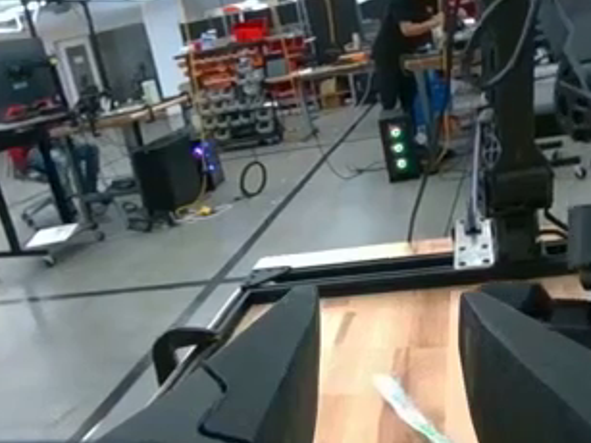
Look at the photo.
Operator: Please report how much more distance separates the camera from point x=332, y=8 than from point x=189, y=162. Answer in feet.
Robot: 2.6
